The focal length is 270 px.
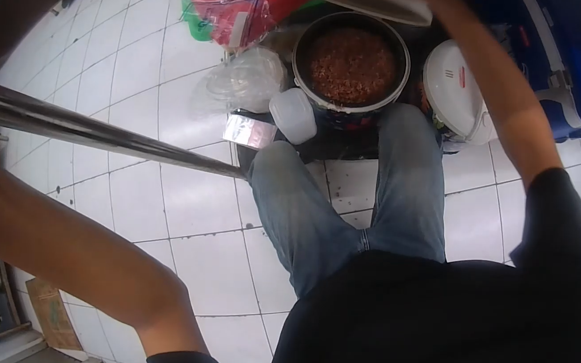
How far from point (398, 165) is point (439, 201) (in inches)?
4.62

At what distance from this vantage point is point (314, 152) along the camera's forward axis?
764 mm

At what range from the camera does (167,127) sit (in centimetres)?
96.9

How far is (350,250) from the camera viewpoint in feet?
1.81

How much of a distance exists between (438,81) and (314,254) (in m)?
0.45

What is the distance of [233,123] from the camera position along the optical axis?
0.75 m

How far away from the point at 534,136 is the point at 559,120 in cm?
33.8

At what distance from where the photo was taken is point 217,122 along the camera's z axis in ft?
3.00

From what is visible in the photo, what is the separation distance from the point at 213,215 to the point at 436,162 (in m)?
0.72

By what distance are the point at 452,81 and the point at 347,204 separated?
0.49 meters

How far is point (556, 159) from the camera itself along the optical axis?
19.8cm

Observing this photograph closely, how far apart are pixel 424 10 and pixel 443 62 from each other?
204 millimetres

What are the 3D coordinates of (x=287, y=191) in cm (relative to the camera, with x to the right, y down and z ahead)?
(-0.7, 2.2, 59.2)

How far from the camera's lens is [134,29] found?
1.05m

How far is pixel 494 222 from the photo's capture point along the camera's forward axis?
0.72 m

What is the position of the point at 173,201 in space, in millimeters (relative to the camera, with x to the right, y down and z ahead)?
(-437, 72, 947)

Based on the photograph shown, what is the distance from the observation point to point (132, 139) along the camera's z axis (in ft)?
1.16

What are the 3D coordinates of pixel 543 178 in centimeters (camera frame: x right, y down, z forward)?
(27.8, -0.4, 20.5)
